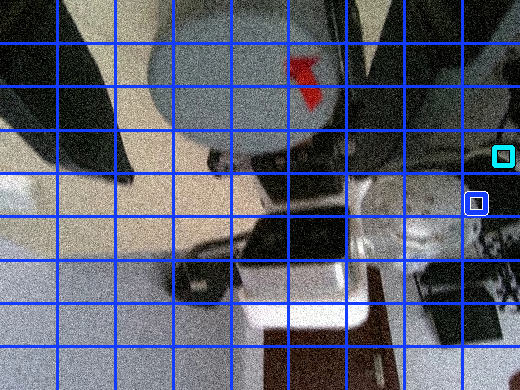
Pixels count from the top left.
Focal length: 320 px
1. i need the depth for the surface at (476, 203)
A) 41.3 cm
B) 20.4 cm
B
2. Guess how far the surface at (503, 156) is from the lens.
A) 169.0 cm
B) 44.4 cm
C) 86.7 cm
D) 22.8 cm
D
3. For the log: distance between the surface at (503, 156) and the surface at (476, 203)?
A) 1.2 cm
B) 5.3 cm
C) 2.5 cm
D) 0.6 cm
B
